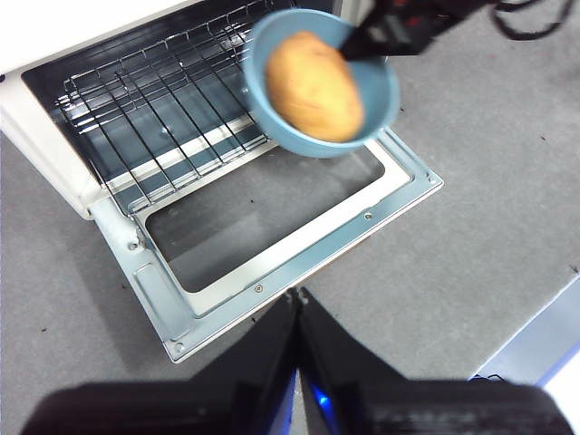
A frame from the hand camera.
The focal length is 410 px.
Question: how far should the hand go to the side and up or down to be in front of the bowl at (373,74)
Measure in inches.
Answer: right by 2.6; up by 2.4

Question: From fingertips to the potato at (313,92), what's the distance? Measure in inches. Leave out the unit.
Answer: 9.7

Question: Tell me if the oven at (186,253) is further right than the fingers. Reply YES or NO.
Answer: NO

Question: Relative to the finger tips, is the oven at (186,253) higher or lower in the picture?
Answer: higher

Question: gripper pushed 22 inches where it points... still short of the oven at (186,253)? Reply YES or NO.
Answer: NO

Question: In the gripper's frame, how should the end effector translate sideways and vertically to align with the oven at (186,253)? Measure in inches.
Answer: left by 4.3; down by 4.0

